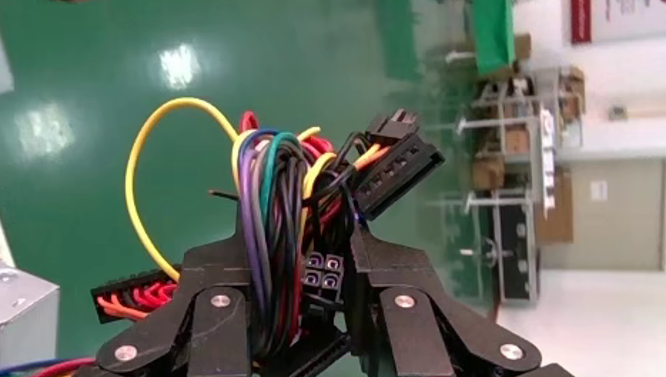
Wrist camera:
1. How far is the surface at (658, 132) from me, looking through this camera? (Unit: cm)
723.9 centimetres
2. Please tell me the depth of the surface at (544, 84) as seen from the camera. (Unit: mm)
7190 millimetres
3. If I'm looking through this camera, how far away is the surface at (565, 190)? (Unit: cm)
780.2 centimetres
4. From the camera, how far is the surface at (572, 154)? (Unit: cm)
757.0 centimetres
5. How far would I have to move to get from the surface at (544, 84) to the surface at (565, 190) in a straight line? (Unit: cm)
139.1 centimetres
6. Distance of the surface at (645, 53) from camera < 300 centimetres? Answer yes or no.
no
